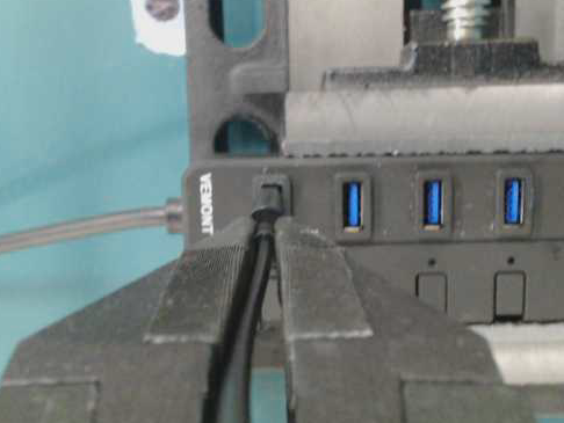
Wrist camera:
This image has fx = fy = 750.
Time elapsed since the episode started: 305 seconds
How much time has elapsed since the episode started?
305 seconds have elapsed since the episode started.

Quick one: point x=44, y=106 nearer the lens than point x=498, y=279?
no

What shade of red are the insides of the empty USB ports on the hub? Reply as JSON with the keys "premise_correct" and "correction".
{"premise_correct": false, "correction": "The insides of the empty USB ports are blue, not red."}

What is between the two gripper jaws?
A black cable with a plug at its end is between the two gripper jaws.

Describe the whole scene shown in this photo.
A gripper with dark, ridged jaws holds a black cable at a port on a dark hub with a row of USB ports. The hub sits by metal and dark brackets, with a bolt near the top right. Behind it all is a teal surface, and a grey cable runs out from the hub's left end.

